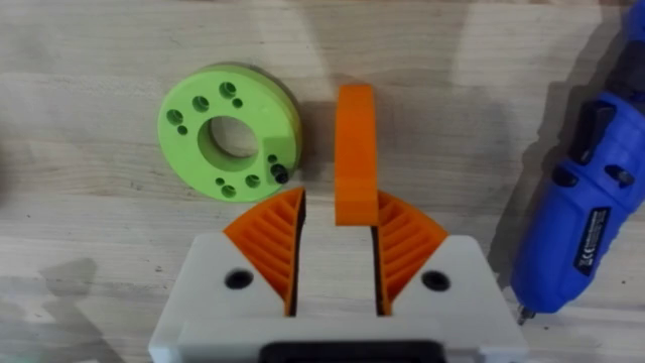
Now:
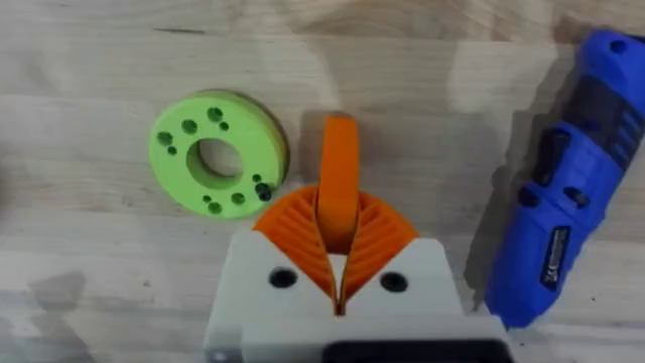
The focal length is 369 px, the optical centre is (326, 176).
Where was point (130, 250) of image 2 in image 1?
[141, 235]
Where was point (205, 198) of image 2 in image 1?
[217, 180]
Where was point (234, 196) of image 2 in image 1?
[248, 178]
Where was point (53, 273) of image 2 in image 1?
[63, 259]
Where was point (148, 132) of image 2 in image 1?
[157, 111]
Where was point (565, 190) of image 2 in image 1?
[607, 168]
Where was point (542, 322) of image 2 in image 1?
[568, 306]
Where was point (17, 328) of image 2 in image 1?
[30, 314]
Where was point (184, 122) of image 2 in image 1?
[196, 99]
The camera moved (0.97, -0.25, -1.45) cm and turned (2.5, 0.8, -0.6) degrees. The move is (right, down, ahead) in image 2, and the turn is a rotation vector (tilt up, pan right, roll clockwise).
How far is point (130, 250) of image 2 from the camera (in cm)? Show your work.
In image 1: (141, 235)
Lens distortion: small
Corrected for the turn = (141, 235) rotated by (-2.5, -0.8, 0.6) degrees = (132, 250)
Shift in x = 132 - 130 = 2 px, too small to triangulate
Estimated depth ~ 30.8 cm
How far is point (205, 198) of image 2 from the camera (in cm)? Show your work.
In image 1: (217, 180)
Lens distortion: small
Corrected for the turn = (217, 180) rotated by (-2.5, -0.8, 0.6) degrees = (211, 195)
Shift in x = 211 - 205 = 6 px, too small to triangulate
Estimated depth ~ 25.9 cm
